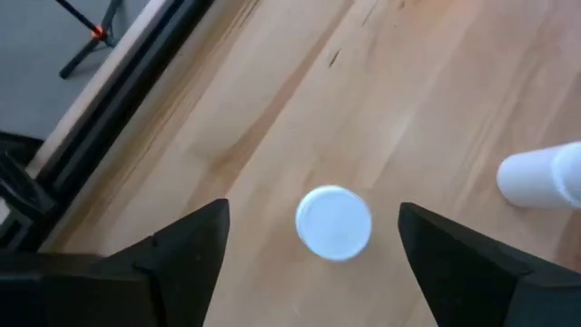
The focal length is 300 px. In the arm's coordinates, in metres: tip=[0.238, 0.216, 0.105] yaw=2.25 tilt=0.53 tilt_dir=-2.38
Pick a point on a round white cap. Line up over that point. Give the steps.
Round white cap: pixel (333, 213)
Going straight down, the gripper lands at: (316, 218)
Offset right in the picture ~ 0.008 m
Offset up in the picture ~ 0.002 m
Picture right, in the arm's axes = (cos(yaw), sin(yaw)) = (cos(2.25), sin(2.25)) = (-0.628, 0.778)
Picture up, in the arm's axes = (-sin(yaw), cos(yaw)) = (-0.778, -0.628)
Move = offset right * picture right + offset up * picture up = 0.008 * (-0.628, 0.778) + 0.002 * (-0.778, -0.628) = (-0.007, 0.005) m
Goal = tip + move = (0.238, 0.216) + (-0.007, 0.005) = (0.231, 0.221) m
Distance to move = sqrt((-0.007)**2 + 0.005**2) = 0.009 m
Lined up before the move (within 0.02 m)? 0.009 < 0.02, so yes
